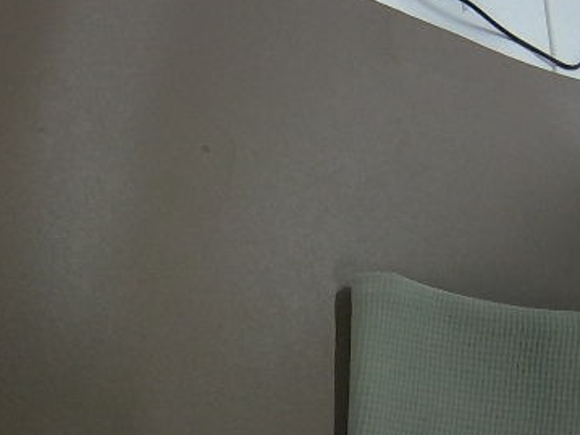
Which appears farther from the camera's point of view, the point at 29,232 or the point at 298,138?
the point at 298,138

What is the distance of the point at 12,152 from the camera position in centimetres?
24.9

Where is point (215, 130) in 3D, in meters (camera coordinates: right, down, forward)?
(-0.029, -0.034, 0.291)

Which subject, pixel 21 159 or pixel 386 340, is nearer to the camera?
pixel 21 159

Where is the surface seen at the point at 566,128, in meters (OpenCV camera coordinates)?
(0.137, -0.044, 0.386)

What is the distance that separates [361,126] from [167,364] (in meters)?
0.141

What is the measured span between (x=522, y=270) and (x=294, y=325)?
0.117 meters

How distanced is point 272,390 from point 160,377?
3.9 cm

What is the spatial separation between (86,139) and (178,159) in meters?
0.034

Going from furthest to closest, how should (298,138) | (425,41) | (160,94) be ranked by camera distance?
(425,41) > (298,138) > (160,94)

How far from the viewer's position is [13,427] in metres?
0.210

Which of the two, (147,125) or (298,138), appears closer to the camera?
(147,125)

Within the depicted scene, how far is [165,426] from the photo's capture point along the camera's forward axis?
229 mm

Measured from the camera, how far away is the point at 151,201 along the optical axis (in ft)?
0.867

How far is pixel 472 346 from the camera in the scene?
0.979ft

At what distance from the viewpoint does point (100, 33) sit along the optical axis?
0.288 m

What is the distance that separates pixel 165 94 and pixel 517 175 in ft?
0.554

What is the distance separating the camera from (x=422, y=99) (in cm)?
35.1

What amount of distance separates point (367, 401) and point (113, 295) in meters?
0.096

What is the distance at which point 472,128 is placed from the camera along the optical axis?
1.172 ft

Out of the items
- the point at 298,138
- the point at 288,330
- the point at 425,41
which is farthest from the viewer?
the point at 425,41

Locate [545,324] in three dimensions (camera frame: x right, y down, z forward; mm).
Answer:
(101, 43, 306)

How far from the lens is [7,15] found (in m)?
0.274
